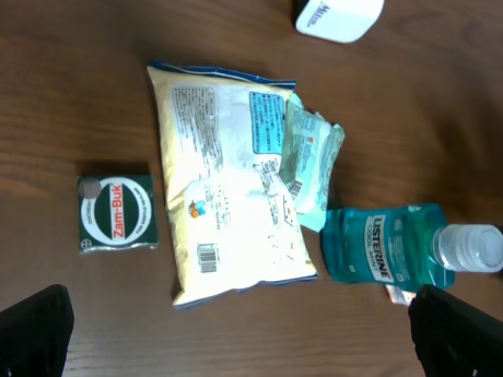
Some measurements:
Query: If the bottle @ (394, 246) is dragged toward the teal wipes pack @ (312, 158), which side of the bottle @ (394, 246) trails, right or left?
Result: Right.
Query: If the teal wipes pack @ (312, 158) is struck on the side facing toward the bottle @ (394, 246), which way does it get knocked from the camera's view, left or right?
Result: Left.
